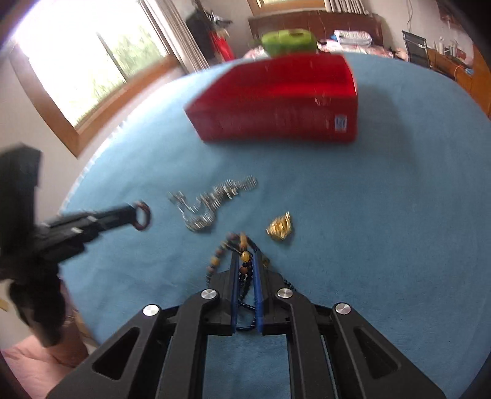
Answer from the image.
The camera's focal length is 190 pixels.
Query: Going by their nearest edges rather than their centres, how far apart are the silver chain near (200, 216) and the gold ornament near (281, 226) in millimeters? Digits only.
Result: 51
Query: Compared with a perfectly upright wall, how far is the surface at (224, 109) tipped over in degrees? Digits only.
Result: 2
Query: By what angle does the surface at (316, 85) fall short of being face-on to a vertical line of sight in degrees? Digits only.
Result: 3
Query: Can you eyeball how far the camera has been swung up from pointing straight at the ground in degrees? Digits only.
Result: 39
